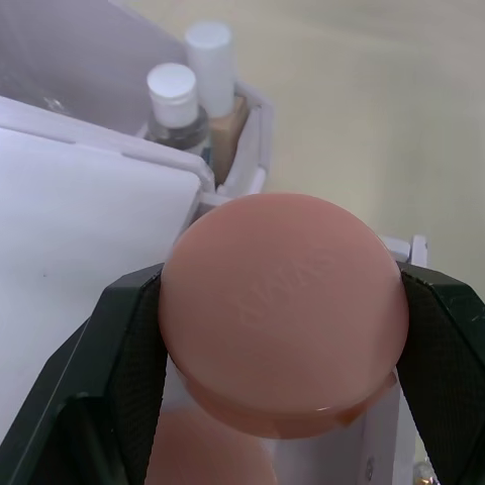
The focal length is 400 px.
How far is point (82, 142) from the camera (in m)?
0.151
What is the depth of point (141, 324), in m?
0.073
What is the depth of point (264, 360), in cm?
7.2
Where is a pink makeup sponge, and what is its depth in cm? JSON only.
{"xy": [283, 307], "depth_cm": 7.7}
